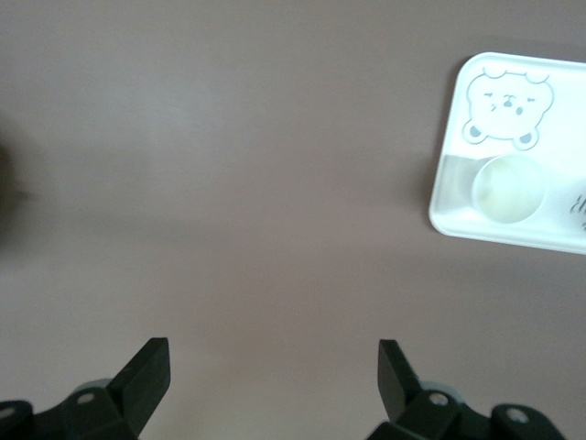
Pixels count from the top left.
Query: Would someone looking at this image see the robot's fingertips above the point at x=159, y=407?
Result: Yes.
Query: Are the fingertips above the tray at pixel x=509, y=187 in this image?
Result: No.
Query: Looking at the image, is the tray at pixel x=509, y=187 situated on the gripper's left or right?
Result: Right.
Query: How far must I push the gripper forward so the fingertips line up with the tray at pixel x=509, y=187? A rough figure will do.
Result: The tray at pixel x=509, y=187 is 28 centimetres ahead.
